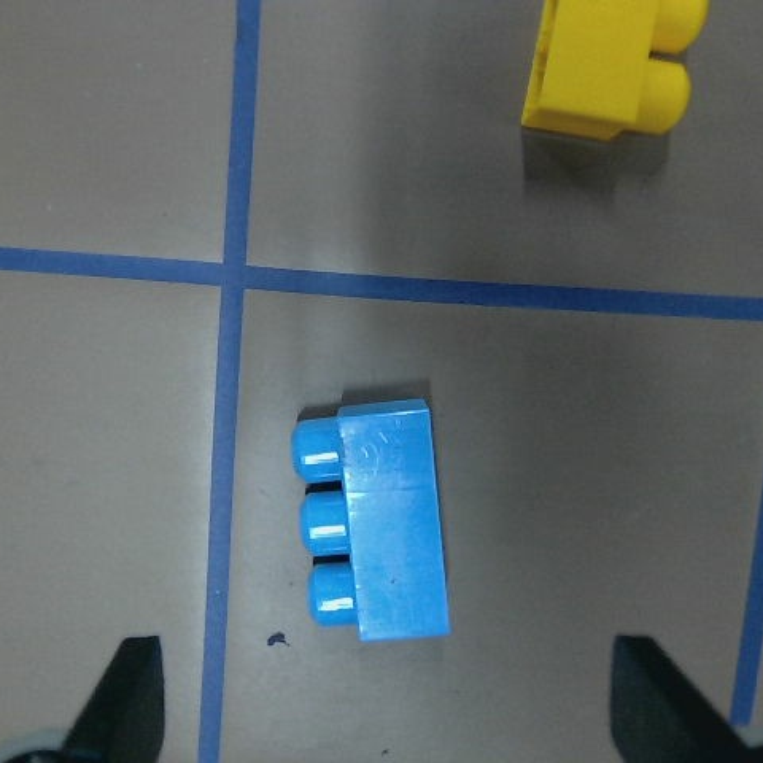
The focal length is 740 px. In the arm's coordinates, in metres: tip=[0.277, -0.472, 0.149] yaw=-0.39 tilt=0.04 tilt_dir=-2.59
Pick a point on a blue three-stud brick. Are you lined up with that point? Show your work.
Blue three-stud brick: at (395, 515)
Going straight down, the gripper lands at: (373, 480)
Error right in the picture ≈ 0.008 m
Error up in the picture ≈ -0.015 m
Picture right, in the arm's axes = (cos(yaw), sin(yaw)) = (cos(-0.39), sin(-0.39)) = (0.925, -0.380)
Picture up, in the arm's axes = (-sin(yaw), cos(yaw)) = (0.380, 0.925)
Move = error right × picture right + error up × picture up = 0.008 × (0.925, -0.380) + (-0.015) × (0.380, 0.925) = (0.002, -0.017) m
New position = tip + move = (0.277, -0.472) + (0.002, -0.017) = (0.279, -0.489) m
Distance to move = √(0.002² + (-0.017)²) = 0.017 m
Lined up (within 0.02 m)? 0.017 < 0.02, so yes
